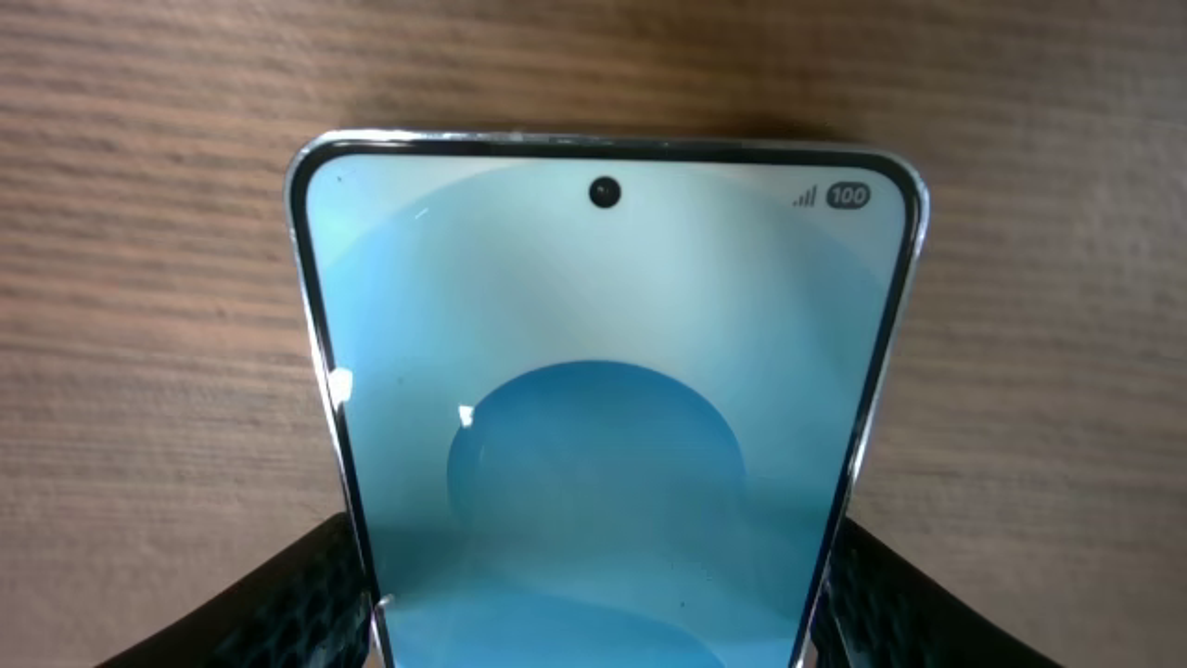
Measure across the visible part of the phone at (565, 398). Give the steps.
Physical size ≈ 7.0 cm
Edges: (323, 398), (876, 398)
Size in the image = 876 - 323 = 553 px
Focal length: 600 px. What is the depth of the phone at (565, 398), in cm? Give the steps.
Depth = focal length × physical size / size in the image = 600 × 7.0 / 553 = 7.6 cm
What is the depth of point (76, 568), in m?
0.10
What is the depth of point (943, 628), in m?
0.06
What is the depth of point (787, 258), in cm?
6.8
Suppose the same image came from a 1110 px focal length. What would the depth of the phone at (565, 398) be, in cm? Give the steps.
Depth = focal length × physical size / size in the image = 1110 × 7.0 / 553 = 14.1 cm
